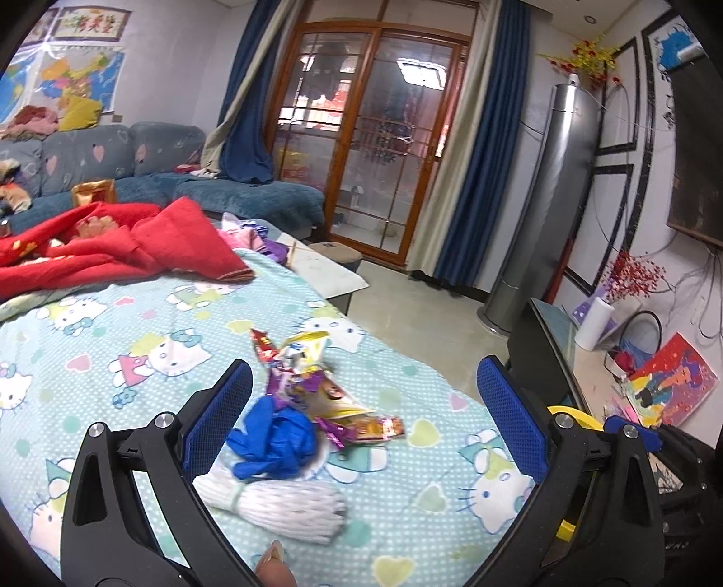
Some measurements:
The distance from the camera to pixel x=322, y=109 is 2.17 m.
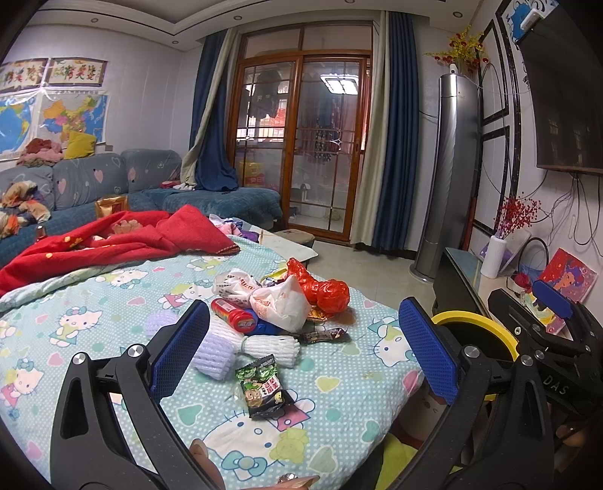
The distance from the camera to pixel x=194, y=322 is 0.09 m.
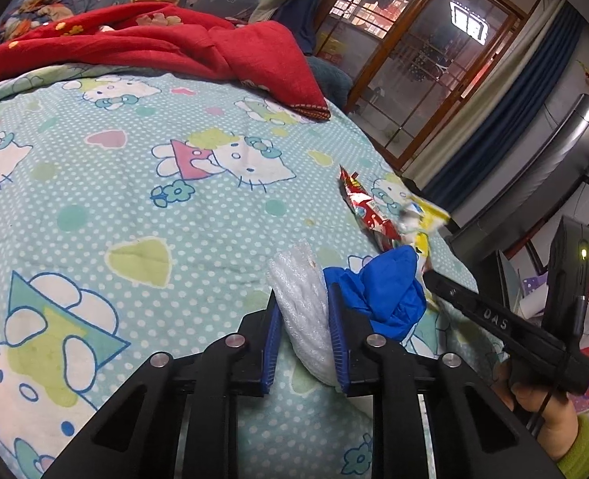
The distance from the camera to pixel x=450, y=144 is 1.51 m.
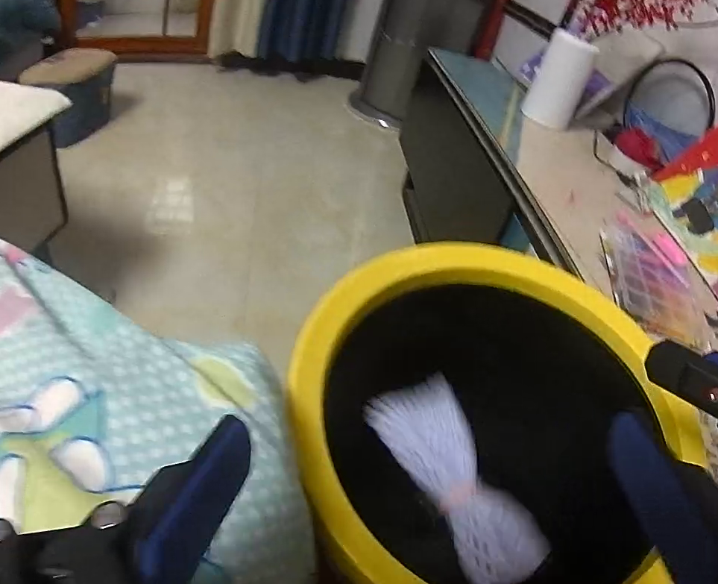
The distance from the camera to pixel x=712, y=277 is 0.53 m.
